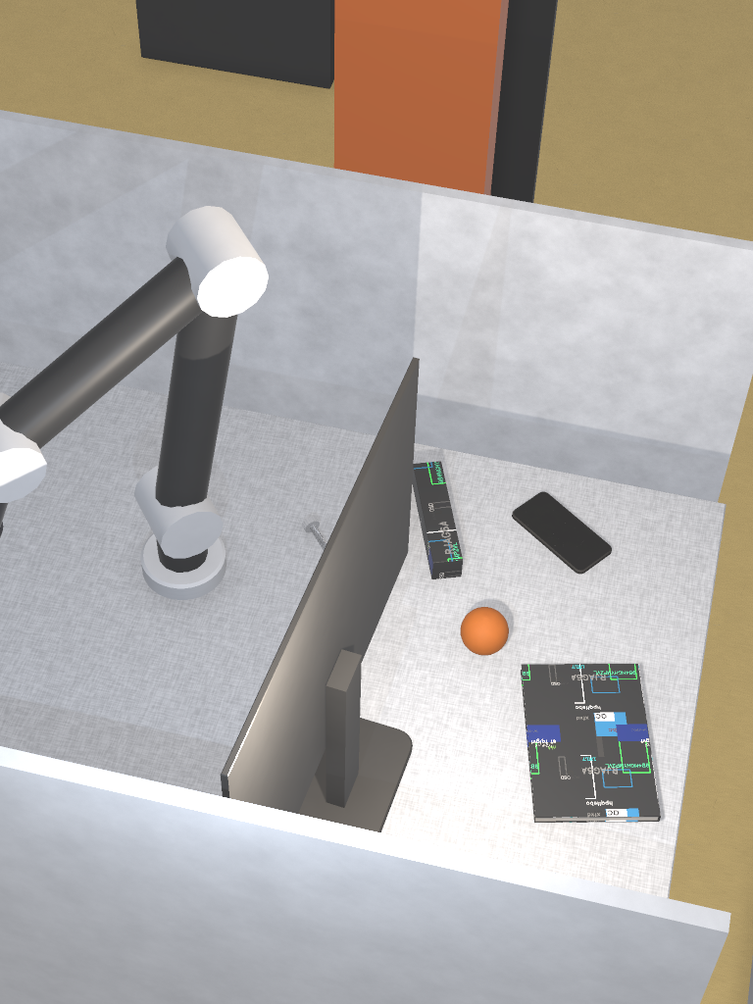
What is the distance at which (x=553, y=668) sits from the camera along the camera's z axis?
92.11 inches

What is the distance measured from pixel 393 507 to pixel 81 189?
3.126 feet

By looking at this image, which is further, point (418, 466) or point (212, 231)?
point (418, 466)

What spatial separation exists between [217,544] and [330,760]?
0.444 meters

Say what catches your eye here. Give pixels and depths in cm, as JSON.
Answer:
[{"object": "bolt", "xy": [313, 527], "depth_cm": 248.5}, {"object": "phone", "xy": [562, 532], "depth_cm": 250.0}]

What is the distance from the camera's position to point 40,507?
2.519 m

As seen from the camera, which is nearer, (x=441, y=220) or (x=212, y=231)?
(x=212, y=231)

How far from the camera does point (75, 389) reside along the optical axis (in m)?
2.021

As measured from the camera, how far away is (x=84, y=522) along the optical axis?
8.213ft

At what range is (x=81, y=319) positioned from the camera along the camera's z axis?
298.5 centimetres

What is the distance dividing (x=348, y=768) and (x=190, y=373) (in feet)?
1.748

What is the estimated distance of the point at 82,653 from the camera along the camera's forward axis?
2.355 m

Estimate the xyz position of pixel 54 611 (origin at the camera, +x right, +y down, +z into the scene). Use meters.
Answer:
(-0.452, 0.153, 2.400)

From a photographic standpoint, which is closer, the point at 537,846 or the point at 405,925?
the point at 405,925

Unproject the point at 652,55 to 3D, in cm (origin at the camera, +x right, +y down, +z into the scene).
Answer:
(74.6, -120.7, 462.0)

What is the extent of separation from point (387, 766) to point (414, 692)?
128mm

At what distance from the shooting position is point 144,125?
4379mm

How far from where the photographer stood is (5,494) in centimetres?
204.6
